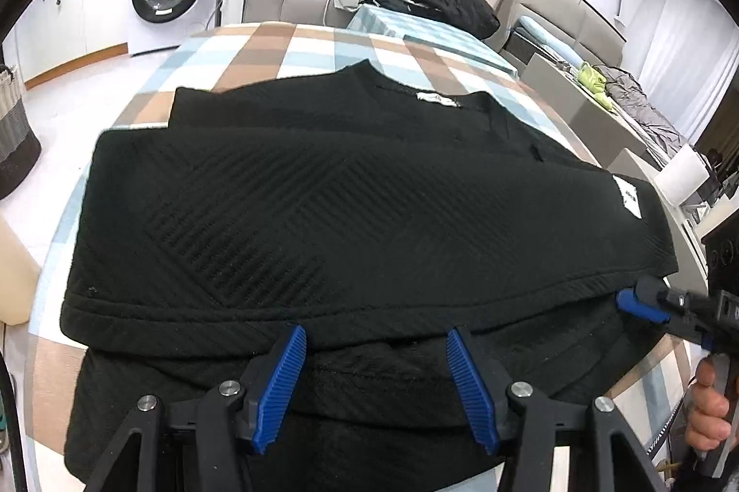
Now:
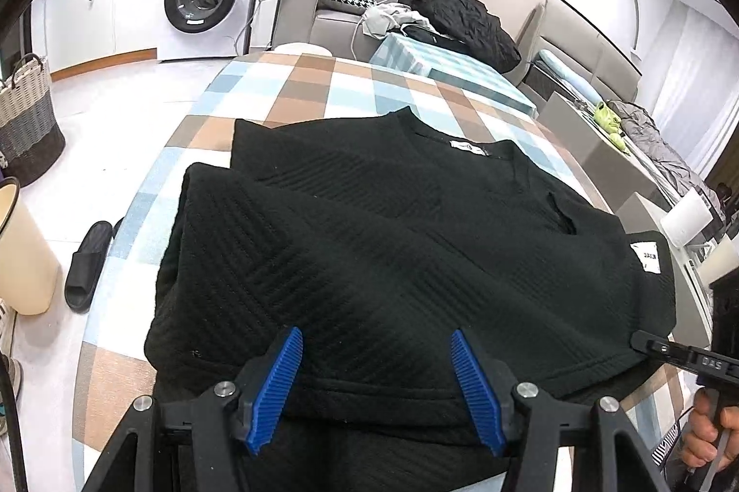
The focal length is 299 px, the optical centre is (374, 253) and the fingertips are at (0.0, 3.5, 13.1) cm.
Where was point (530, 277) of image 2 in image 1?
[509, 228]
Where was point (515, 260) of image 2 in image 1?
[490, 209]
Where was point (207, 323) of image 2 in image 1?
[123, 296]
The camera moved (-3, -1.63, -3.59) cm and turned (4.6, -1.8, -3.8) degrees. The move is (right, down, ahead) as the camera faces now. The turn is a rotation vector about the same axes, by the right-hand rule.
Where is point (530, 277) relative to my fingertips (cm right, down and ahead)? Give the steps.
Same point in image 1: (509, 228)
Lens distortion: too large to triangulate
Estimated depth ≈ 25.8 cm
Right of the camera ≈ 14.9 cm
Down from the camera ≈ 2.3 cm
Offset = (right, down, depth) - fingertips = (14.9, 2.3, 25.8) - (0.0, 3.5, 13.1) = (14.9, -1.2, 12.7) cm
Between the fingers? no
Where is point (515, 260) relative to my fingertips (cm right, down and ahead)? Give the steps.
Same point in image 1: (490, 209)
Lens distortion: too large to triangulate
Estimated depth ≈ 26.5 cm
Right of the camera ≈ 13.5 cm
Down from the camera ≈ 0.6 cm
Offset = (right, down, depth) - fingertips = (13.5, 0.6, 26.5) - (0.0, 3.5, 13.1) = (13.5, -2.9, 13.4) cm
Between the fingers? no
